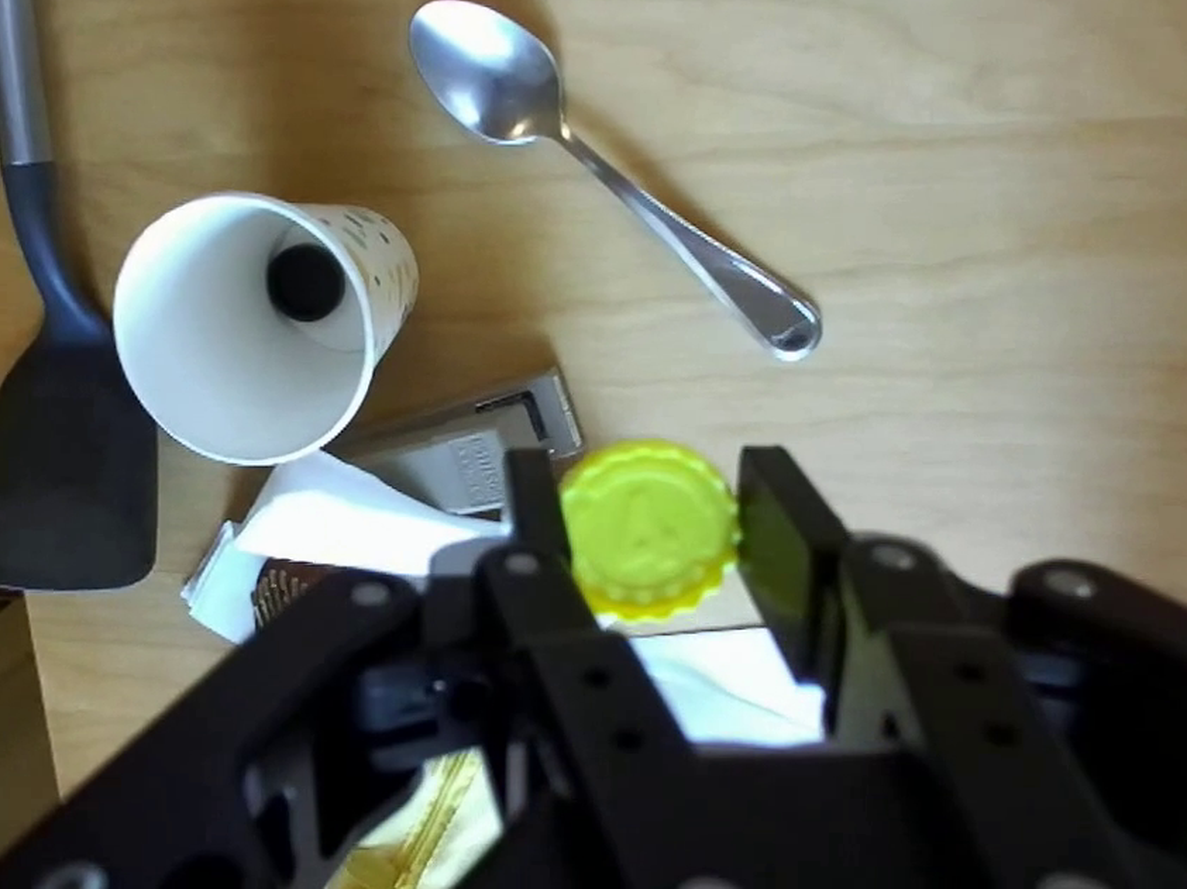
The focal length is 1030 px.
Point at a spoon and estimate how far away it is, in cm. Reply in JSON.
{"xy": [488, 66], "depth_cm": 38.4}
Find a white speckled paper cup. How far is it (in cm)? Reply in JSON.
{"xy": [250, 379], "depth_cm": 38.0}
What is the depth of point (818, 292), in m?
0.39
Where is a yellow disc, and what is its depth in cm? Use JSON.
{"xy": [644, 496], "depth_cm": 16.6}
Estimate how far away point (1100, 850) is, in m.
0.07
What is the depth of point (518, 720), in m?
0.10
